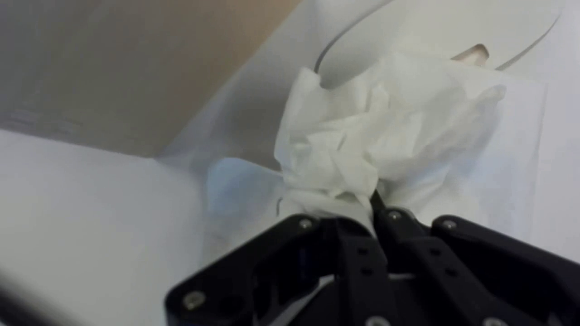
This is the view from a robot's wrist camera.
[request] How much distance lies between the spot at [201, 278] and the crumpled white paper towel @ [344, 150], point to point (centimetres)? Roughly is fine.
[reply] Estimated: 8cm.
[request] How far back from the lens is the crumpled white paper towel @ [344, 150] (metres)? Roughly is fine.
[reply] Depth: 0.14m.
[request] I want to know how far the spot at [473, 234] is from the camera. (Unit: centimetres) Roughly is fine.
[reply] Looks like 11cm.
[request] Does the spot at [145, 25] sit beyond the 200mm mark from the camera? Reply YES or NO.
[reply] NO
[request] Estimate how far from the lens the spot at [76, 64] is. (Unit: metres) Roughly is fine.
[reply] It's 0.10m away.
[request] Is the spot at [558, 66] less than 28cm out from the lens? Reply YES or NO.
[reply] YES
